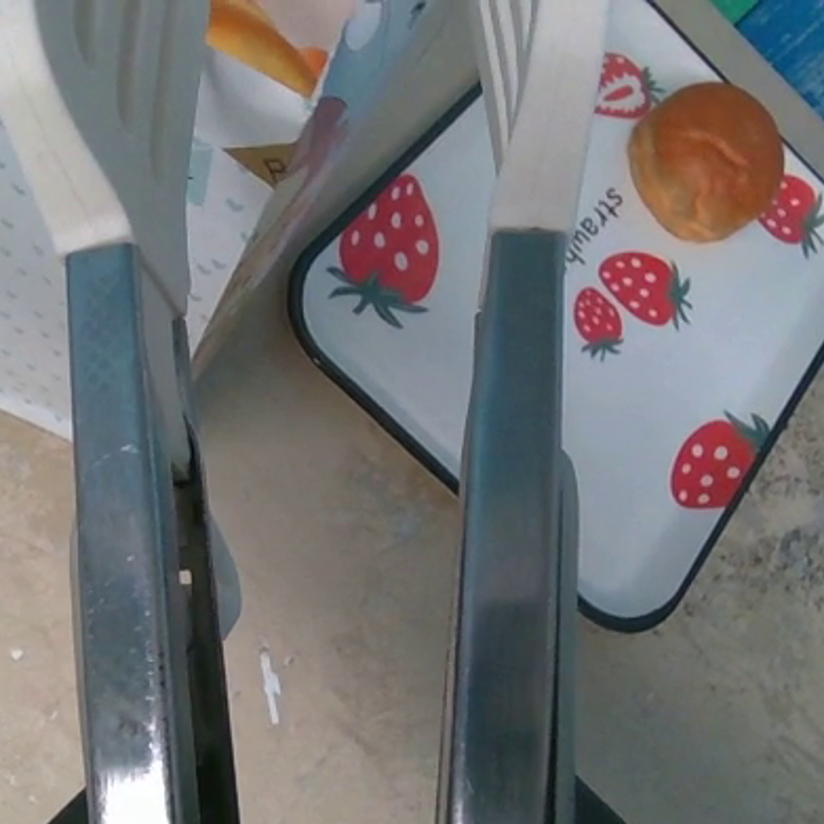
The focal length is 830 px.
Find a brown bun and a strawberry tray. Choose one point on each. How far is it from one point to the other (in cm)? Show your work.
Brown bun: at (707, 152), depth ≈ 46.9 cm
Strawberry tray: at (696, 342), depth ≈ 49.3 cm
Gap across the image ≈ 10.4 cm
Depth gap = 49.3 − 46.9 = 2.4 cm
Total distance = √(gap across the image² + depth gap²) = √(10.4² + 2.4²) = 10.7 cm
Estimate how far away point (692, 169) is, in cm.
47.2
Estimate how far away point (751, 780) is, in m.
0.44
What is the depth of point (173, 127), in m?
0.10
